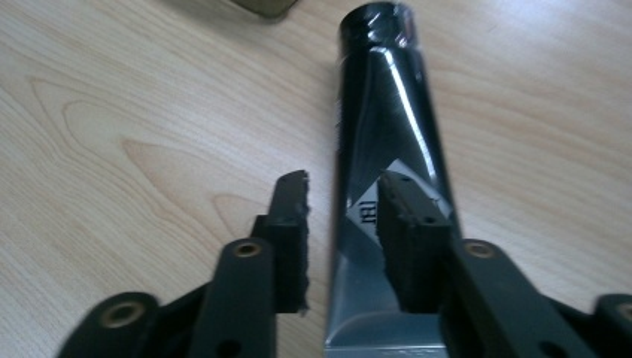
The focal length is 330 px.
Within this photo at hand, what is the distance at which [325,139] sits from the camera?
159 mm

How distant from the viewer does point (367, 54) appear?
12.8 cm

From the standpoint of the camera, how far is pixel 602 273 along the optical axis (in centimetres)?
13.5

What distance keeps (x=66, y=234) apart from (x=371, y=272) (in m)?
0.136

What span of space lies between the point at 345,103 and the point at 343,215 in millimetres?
52

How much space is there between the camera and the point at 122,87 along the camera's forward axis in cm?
17.2

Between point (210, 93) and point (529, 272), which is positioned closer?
point (529, 272)

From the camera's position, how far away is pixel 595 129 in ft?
0.520

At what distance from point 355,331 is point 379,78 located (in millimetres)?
88

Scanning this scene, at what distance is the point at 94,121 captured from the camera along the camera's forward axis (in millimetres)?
165

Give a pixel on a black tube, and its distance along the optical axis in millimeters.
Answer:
[385, 134], 112 millimeters

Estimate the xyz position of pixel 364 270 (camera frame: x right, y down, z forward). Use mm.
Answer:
(15, 28, 100)

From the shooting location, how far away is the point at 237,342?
0.047m

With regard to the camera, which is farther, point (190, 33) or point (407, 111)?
point (190, 33)

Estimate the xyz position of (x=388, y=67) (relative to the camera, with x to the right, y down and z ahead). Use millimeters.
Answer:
(27, -41, 119)

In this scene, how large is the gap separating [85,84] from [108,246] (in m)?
0.093

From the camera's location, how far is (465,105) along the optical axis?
165 millimetres

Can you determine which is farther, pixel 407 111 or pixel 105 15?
pixel 105 15
